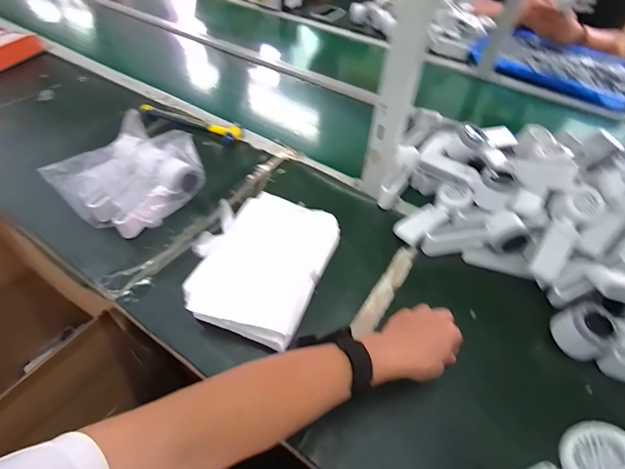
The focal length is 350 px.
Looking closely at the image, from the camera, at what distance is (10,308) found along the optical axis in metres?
0.90

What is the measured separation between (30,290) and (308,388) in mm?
938

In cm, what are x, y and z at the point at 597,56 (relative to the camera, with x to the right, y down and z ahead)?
(89.5, -55.9, 109.3)

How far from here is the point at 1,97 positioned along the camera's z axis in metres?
0.84

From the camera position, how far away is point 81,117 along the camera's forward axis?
820 millimetres

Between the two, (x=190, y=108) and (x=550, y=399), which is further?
(x=190, y=108)

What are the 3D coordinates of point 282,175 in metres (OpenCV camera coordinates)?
(-0.057, -0.115, 0.671)

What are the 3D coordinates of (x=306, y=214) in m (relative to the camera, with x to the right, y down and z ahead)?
(-0.010, -0.032, 0.562)

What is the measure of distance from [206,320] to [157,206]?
0.746 feet

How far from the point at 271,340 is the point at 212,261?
0.458ft

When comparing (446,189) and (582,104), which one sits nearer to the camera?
(446,189)

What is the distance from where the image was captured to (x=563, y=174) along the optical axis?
541mm

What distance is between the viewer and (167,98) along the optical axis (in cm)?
86.3

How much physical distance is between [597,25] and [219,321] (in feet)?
5.36

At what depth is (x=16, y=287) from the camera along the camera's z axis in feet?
2.91

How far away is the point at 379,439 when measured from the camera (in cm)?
53.9

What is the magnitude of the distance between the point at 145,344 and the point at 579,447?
26.56 inches

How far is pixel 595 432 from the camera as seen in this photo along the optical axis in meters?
0.30

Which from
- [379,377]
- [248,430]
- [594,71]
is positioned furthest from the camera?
[594,71]

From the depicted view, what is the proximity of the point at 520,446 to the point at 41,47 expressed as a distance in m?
1.38

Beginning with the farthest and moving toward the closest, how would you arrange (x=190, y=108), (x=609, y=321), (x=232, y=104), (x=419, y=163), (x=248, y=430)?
(x=232, y=104) > (x=190, y=108) > (x=419, y=163) > (x=609, y=321) > (x=248, y=430)

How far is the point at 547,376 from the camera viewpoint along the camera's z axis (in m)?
0.48
